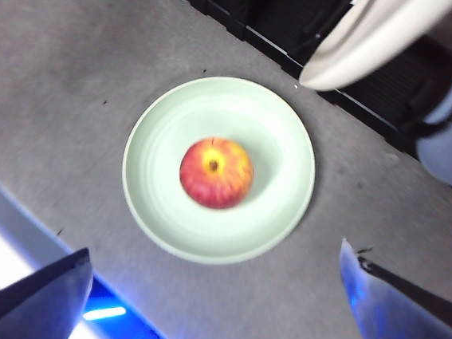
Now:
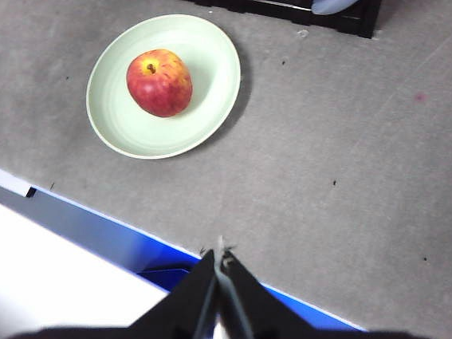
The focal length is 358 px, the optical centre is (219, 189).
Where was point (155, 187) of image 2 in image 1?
[175, 281]
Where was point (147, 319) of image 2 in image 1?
on the gripper
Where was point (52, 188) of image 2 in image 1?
[59, 234]
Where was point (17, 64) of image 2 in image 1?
[46, 56]
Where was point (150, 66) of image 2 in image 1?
[213, 163]
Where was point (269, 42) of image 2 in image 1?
[350, 153]
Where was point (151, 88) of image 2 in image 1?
[208, 193]
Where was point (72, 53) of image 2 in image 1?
[118, 70]
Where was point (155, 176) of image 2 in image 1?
[178, 267]
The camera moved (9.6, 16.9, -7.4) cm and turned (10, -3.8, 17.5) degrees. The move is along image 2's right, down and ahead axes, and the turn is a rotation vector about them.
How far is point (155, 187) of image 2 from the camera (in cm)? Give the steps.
Same point in image 1: (175, 281)
Lens distortion: small
Without the rotation = (175, 281) rotated by (-10, 3.8, -17.5) degrees = (238, 356)
Parallax in y = 356 - 187 = 169 px
Pixels from centre = 356 - 189 = 167 px
Depth = (focal length * move down - pixels from centre * move ahead) / parallax = (358 * 16.9 - 167 * (-7.4)) / 169 = (6050.2 - (-1235.8)) / 169 = 7286 / 169 = 43.1 cm
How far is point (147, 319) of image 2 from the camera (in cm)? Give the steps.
Same point in image 1: it moves with the camera, so can't triangulate
Depth ≈ 8.2 cm
